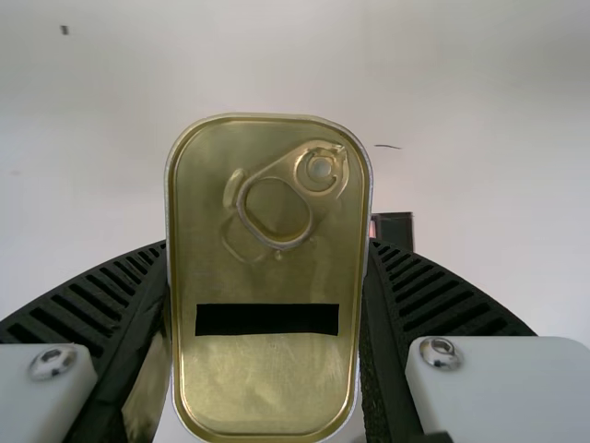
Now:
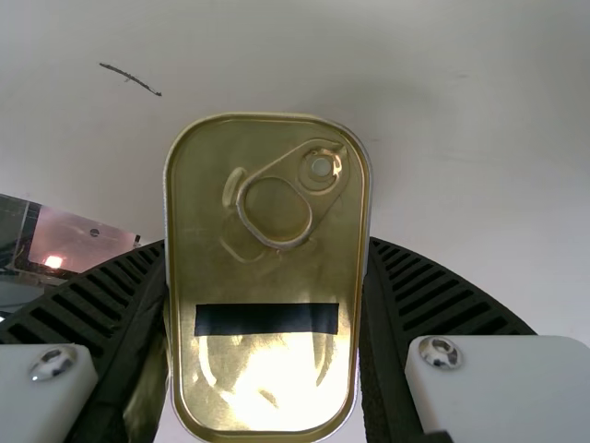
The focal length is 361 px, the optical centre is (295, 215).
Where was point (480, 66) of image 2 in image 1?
[509, 83]
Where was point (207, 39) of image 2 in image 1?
[407, 120]
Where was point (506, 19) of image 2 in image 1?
[511, 60]
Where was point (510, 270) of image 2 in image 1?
[562, 163]
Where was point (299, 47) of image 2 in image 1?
[439, 108]
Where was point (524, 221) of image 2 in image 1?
[557, 138]
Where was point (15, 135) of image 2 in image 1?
hidden
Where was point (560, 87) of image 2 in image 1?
[545, 75]
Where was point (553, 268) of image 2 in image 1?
[581, 153]
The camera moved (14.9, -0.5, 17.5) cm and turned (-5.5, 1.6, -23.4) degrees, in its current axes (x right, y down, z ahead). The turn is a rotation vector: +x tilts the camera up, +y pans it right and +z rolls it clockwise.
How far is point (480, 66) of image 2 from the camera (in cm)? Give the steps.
Match in image 1: (509, 83)
Lens distortion: small
Without the rotation = (509, 83) rotated by (5.5, -1.6, 23.4) degrees = (543, 143)
Disparity in y = 143 - 66 = 77 px
Pixels from centre = 143 - 215 = -72 px
Depth = (focal length · move down - pixels from centre · move ahead) / disparity = (361 · (-0.5) - (-72) · 17.5) / 77 = (-180.5 - (-1260)) / 77 = 1079.5 / 77 = 14.0 cm
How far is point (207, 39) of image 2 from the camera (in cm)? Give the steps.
Match in image 1: (407, 120)
Lens distortion: small
Without the rotation = (407, 120) rotated by (5.5, -1.6, 23.4) degrees = (435, 136)
Disparity in x = 435 - 207 = 228 px
Pixels from centre = 435 - 295 = 140 px
Depth = (focal length · move right - pixels from centre · move ahead) / disparity = (361 · 14.9 - 140 · 17.5) / 228 = (5378.9 - 2450) / 228 = 2928.9 / 228 = 12.8 cm
